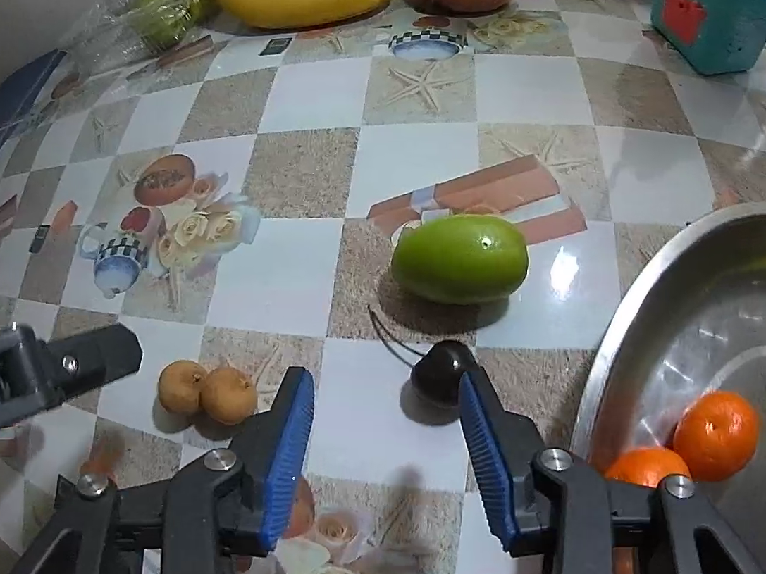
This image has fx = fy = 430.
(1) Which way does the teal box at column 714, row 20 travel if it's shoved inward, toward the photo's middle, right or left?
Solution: left
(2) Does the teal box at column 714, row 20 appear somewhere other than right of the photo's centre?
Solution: no
